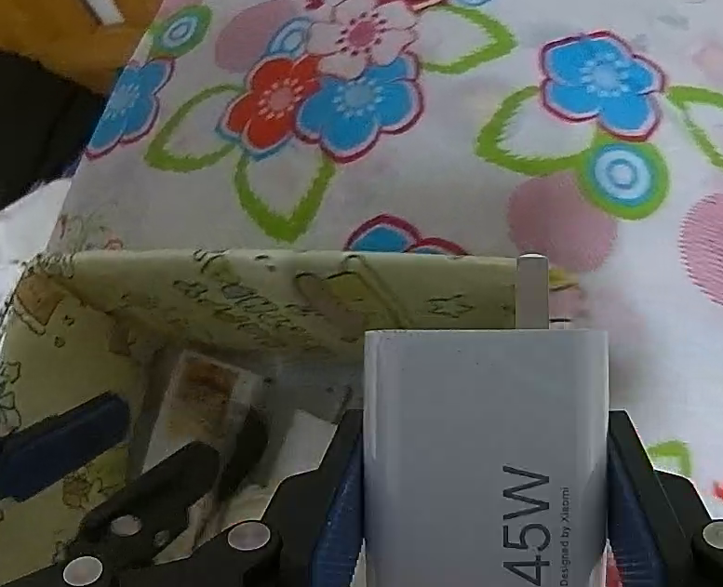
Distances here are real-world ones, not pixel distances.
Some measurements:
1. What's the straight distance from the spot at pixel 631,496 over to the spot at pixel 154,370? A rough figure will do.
23 cm
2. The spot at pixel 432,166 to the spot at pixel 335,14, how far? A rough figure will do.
14 cm
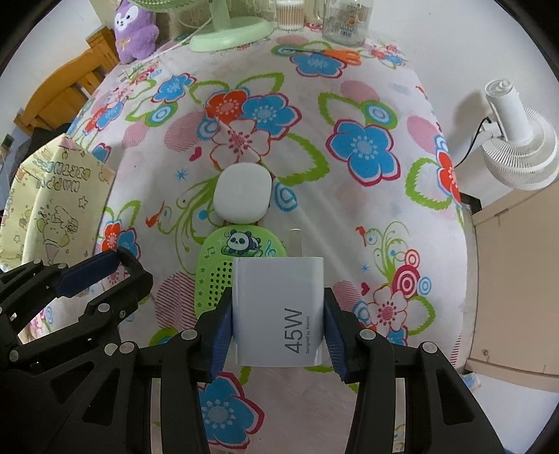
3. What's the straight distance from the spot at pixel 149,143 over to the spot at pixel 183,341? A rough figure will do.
25 cm
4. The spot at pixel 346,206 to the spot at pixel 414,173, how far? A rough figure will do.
9 cm
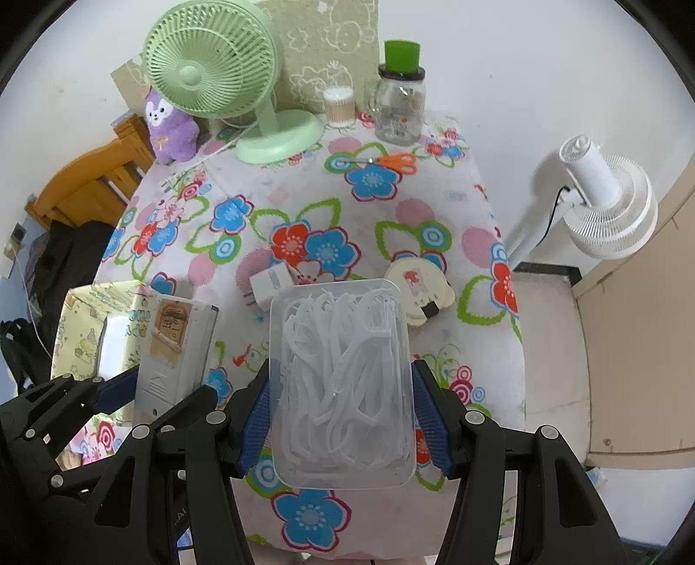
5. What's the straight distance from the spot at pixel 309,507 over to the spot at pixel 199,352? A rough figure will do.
21 cm
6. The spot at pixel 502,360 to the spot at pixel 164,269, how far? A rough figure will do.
48 cm
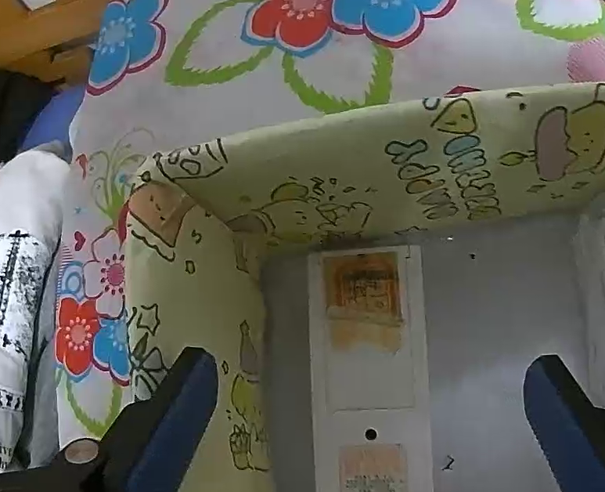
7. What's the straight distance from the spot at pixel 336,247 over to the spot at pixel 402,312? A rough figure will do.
4 cm
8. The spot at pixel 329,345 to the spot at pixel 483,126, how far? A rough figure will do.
10 cm
